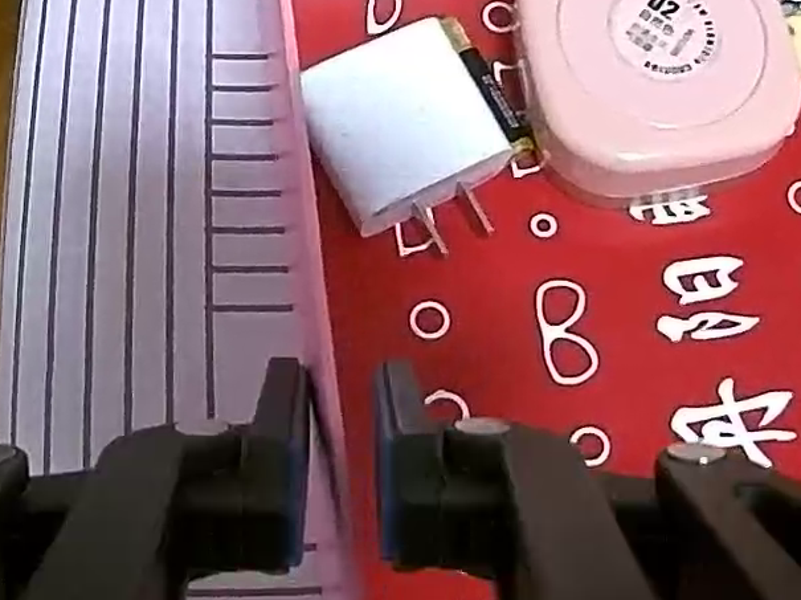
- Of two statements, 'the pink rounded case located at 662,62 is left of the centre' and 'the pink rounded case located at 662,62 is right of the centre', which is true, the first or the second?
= the second
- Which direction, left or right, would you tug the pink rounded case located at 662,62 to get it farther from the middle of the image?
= right
